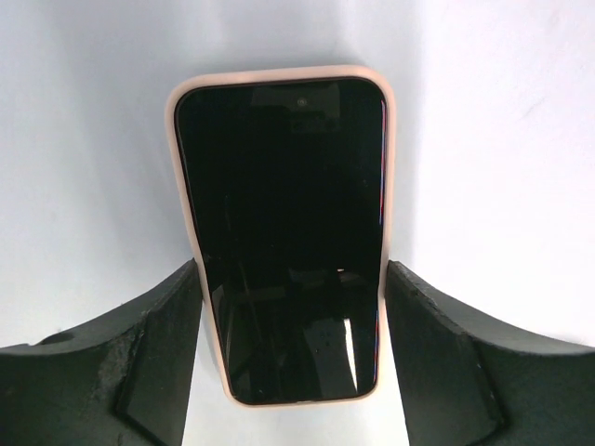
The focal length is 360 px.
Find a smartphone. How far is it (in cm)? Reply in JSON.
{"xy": [284, 233], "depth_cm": 13.0}
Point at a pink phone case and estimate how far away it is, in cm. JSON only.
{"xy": [280, 73], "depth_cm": 11.0}
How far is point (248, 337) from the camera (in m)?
0.148
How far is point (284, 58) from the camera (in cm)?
12.0
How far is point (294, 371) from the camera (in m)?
0.156
